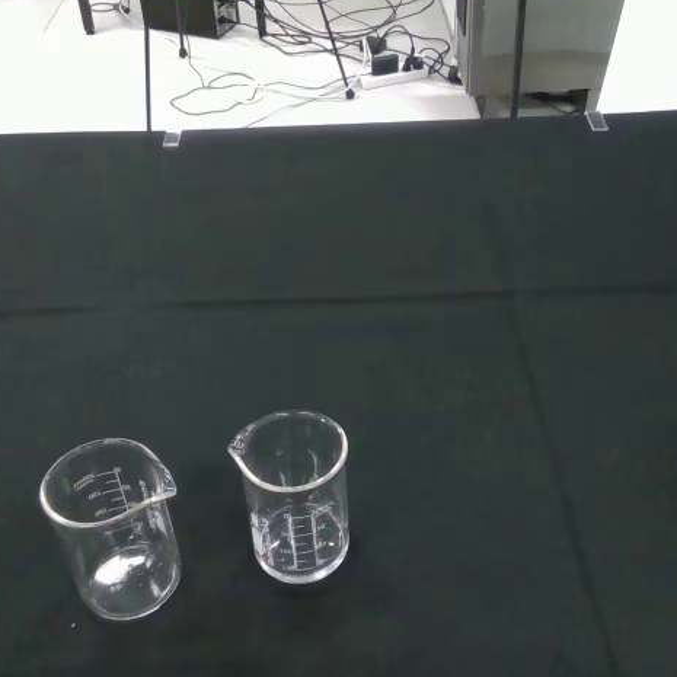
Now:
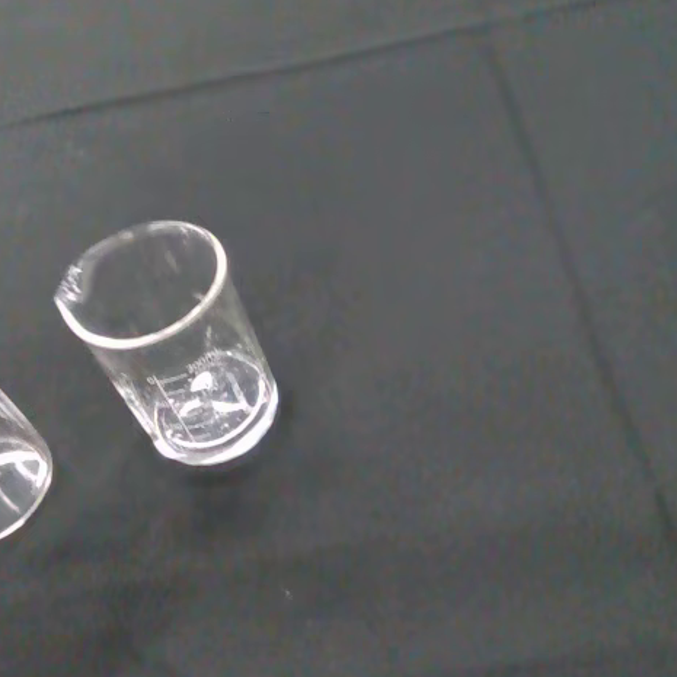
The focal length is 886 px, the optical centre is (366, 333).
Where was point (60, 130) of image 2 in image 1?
[188, 315]
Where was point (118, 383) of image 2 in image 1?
[254, 515]
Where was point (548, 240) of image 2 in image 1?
[545, 459]
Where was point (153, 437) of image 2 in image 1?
[263, 558]
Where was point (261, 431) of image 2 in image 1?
[335, 566]
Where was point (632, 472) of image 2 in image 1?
[593, 632]
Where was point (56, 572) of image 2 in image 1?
[181, 646]
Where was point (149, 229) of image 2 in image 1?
[298, 414]
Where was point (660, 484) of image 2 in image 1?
[611, 642]
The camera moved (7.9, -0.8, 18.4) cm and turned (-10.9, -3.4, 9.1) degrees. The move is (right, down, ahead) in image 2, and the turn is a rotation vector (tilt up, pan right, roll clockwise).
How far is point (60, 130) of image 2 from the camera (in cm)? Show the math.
Match in image 1: (188, 315)
Lens distortion: small
Without the rotation = (188, 315) rotated by (10.9, 3.4, -9.1) degrees = (225, 170)
Disparity in x = 225 - 60 = 165 px
Pixels from centre = 225 - 366 = -141 px
Depth = (focal length * move right - pixels from centre * move ahead) / disparity = (886 * 7.9 - (-141) * 18.4) / 165 = (6999.4 - (-2594.4)) / 165 = 9593.8 / 165 = 58.1 cm
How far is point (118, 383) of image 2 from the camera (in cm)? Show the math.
Match in image 1: (254, 515)
Lens distortion: small
Without the rotation = (254, 515) rotated by (10.9, 3.4, -9.1) degrees = (325, 355)
Disparity in x = 325 - 118 = 207 px
Pixels from centre = 325 - 366 = -41 px
Depth = (focal length * move right - pixels from centre * move ahead) / disparity = (886 * 7.9 - (-41) * 18.4) / 207 = (6999.4 - (-754.4)) / 207 = 7753.8 / 207 = 37.5 cm
